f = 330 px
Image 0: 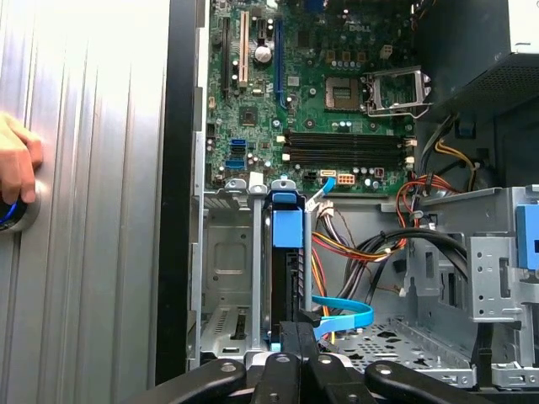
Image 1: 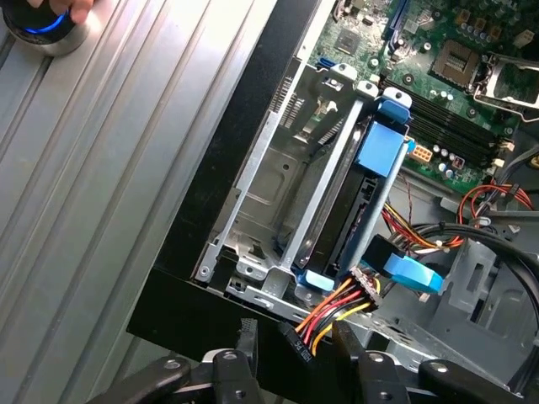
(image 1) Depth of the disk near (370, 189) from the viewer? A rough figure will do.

195 mm.

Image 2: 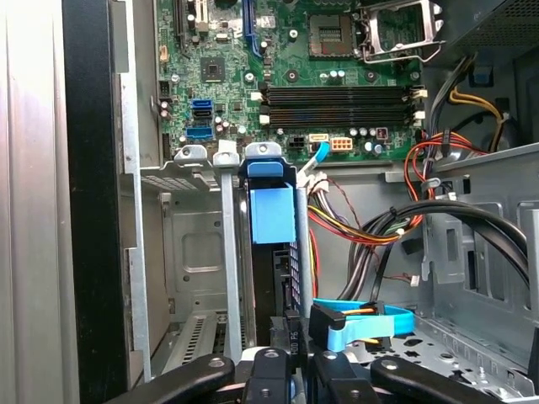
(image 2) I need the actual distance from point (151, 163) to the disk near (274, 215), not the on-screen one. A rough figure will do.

Straight line: 148 mm.

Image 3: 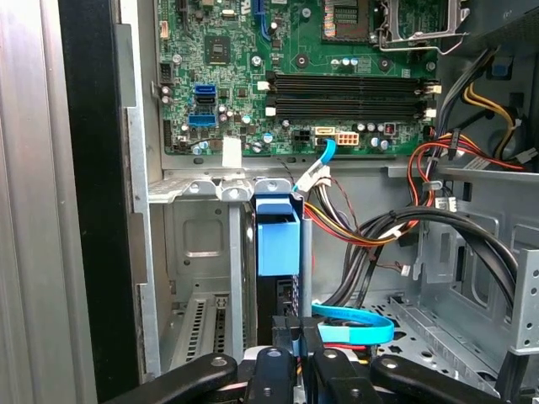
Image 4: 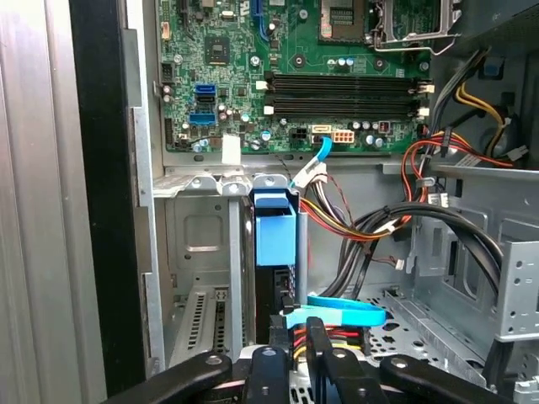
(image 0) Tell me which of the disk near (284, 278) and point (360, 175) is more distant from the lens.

Point (360, 175).

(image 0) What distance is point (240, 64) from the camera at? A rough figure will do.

Estimated at 387 mm.

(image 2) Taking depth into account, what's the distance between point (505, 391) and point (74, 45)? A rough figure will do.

Estimated: 274 mm.

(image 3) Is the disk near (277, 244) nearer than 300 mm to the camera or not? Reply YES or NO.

YES

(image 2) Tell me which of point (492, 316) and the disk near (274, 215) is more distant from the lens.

point (492, 316)

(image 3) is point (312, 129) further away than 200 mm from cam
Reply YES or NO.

YES

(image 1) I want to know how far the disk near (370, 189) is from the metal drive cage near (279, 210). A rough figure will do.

About 157 mm, straight-line.

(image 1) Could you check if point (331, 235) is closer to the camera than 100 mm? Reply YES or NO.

NO

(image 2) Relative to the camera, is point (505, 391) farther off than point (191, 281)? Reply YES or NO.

NO

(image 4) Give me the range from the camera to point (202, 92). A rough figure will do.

Roughly 286 mm.

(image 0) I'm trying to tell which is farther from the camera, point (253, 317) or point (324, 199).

The farther one is point (324, 199).

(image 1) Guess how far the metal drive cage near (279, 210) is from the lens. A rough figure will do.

I'd say 343 mm.

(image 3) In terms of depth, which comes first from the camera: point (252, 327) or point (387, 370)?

The closer one is point (387, 370).

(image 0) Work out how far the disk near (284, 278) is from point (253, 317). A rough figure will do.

It's about 36 mm.

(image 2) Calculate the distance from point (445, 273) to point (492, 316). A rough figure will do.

Approximately 44 mm.

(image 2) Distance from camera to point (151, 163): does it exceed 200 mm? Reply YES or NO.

YES

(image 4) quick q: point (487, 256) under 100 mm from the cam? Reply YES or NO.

NO

